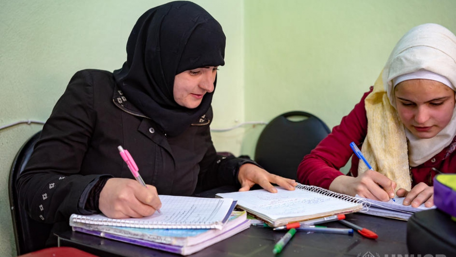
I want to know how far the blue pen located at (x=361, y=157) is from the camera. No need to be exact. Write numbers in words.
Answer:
one hundred one centimetres
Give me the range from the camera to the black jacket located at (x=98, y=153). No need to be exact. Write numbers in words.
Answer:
ninety-five centimetres
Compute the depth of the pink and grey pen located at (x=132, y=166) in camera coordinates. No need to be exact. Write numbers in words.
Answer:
seventy-six centimetres
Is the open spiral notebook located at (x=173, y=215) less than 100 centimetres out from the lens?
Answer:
yes
